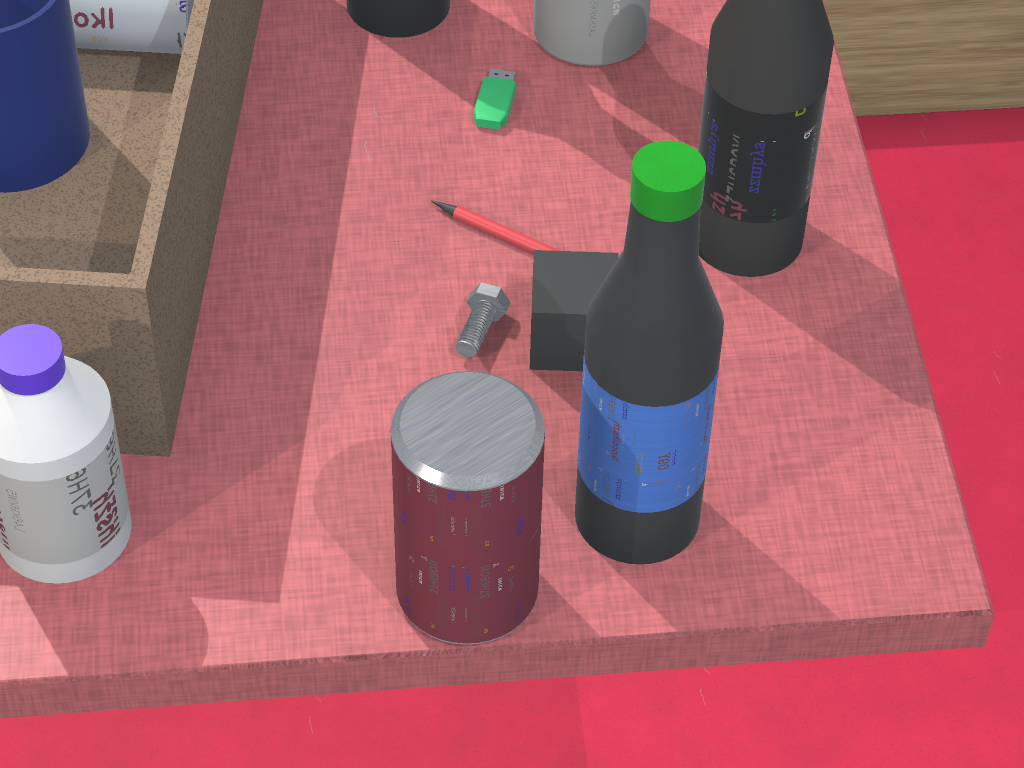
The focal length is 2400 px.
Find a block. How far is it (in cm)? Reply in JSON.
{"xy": [563, 305], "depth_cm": 117.7}
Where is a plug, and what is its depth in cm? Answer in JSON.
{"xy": [495, 99], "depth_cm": 132.4}
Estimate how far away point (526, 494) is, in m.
1.03
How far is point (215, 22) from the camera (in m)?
1.22
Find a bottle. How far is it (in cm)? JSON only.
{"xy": [650, 371], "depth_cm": 102.3}
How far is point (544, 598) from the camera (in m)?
1.11
